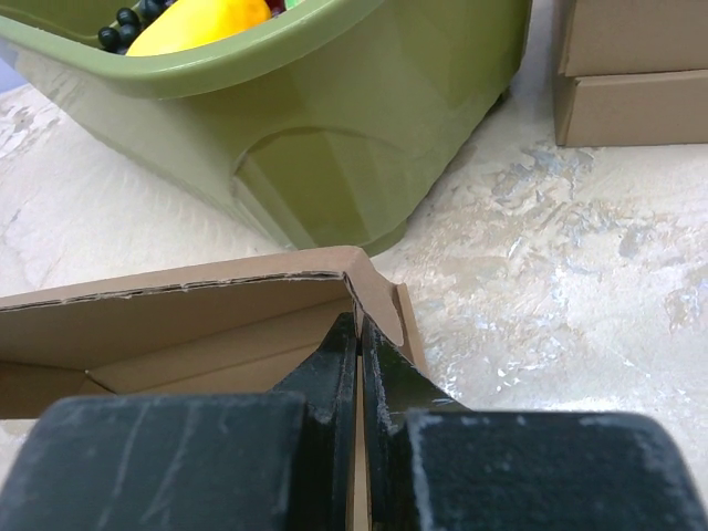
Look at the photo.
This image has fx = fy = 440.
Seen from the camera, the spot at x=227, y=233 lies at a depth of 0.324 m.
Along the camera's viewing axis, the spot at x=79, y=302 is 0.150 m out.
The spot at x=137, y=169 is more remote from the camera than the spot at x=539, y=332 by 0.155 m.
